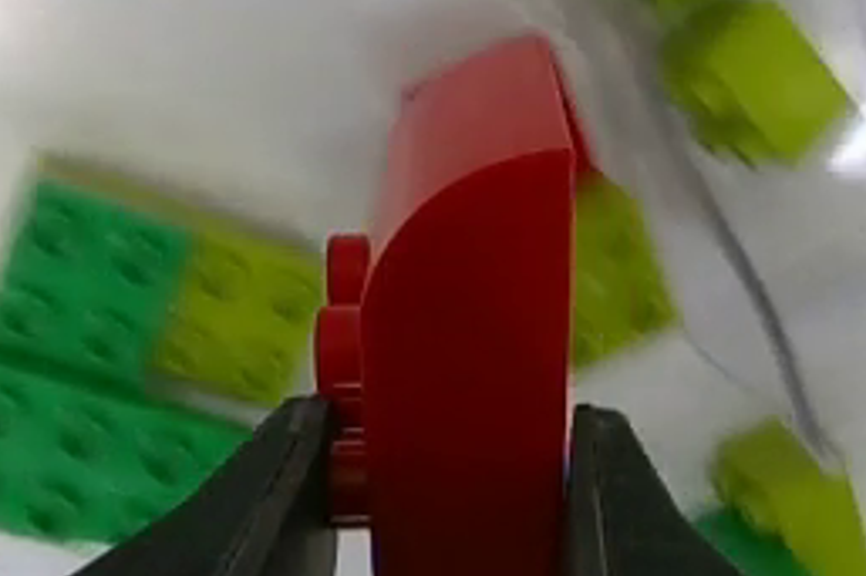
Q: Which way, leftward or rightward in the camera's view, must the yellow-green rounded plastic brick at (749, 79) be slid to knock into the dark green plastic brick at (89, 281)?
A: Leftward.
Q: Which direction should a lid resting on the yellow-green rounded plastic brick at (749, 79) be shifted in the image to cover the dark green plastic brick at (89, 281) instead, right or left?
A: Left.
